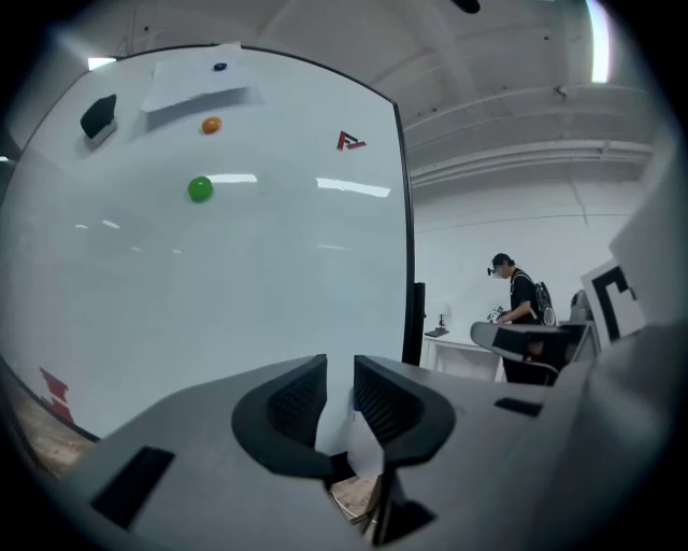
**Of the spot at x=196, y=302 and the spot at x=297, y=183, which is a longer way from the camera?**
the spot at x=297, y=183

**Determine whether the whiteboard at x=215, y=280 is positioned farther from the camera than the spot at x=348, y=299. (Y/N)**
N

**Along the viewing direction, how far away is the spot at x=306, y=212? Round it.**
22 cm

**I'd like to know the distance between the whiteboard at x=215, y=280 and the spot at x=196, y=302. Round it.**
3 cm

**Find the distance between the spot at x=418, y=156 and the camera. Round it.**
222 cm

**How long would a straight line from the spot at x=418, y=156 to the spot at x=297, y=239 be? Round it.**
309 cm

